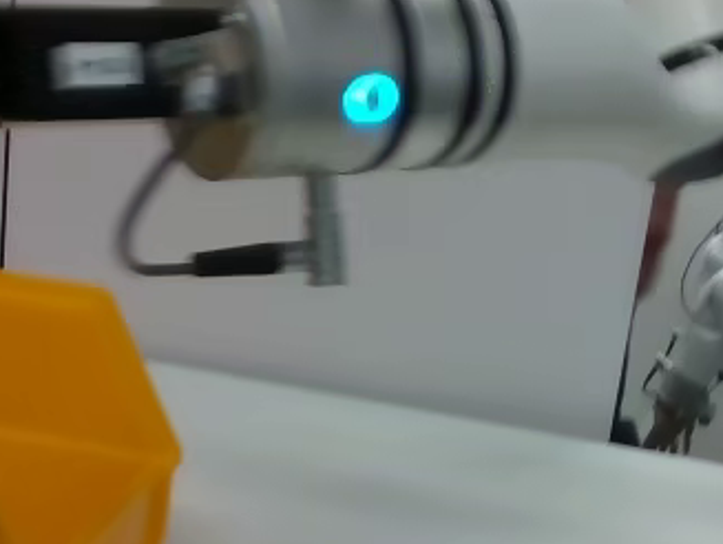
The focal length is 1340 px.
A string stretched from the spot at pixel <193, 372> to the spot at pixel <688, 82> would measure 464 millimeters.
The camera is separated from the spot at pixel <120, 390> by 513 millimeters.
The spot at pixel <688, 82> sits 429 millimeters from the camera.
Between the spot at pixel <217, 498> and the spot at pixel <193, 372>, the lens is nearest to the spot at pixel <217, 498>.
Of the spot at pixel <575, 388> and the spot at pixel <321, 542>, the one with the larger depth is the spot at pixel <575, 388>.
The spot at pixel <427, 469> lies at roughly 708 millimeters from the camera.
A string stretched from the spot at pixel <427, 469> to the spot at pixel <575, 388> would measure 156 millimeters.
